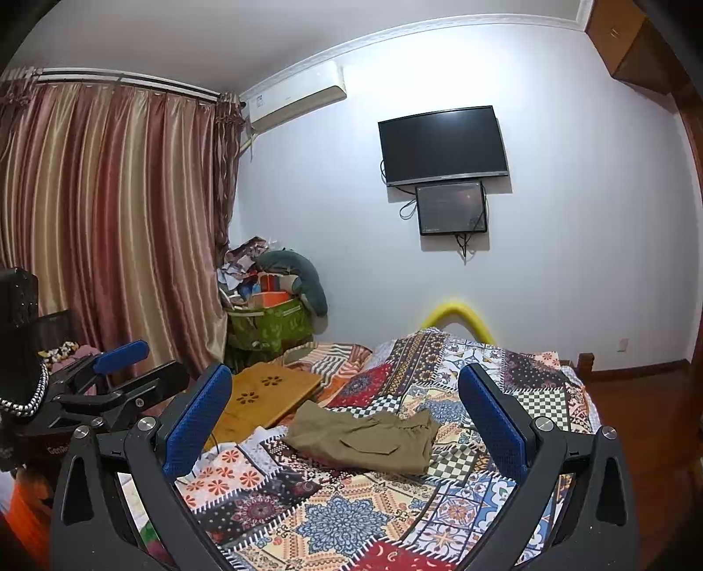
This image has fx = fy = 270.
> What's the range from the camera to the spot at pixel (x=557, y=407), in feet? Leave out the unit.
1.5
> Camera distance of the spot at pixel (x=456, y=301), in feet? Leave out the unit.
5.1
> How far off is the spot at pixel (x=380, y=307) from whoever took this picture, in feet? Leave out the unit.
5.9
